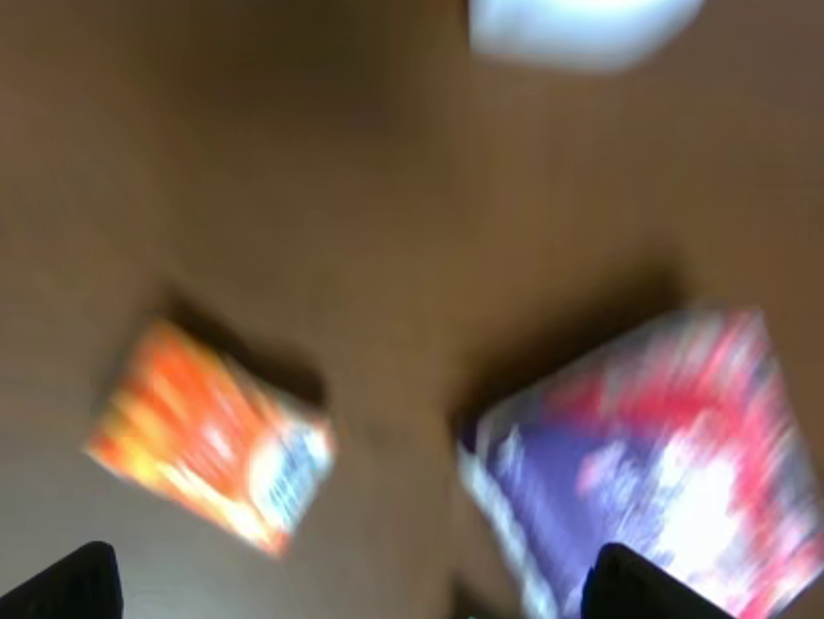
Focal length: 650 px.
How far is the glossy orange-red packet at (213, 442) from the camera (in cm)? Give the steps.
Real size ≈ 4.8 cm
Edge pixels: (180, 502), (250, 378)
Size in pixels = sqrt((250 - 180)^2 + (502 - 378)^2) = 142 px
Distance = focal length * real size / size in pixels = 650 * 4.8 / 142 = 22.0 cm
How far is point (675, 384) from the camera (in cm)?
25.0
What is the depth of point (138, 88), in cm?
24.2
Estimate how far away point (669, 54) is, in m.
0.307
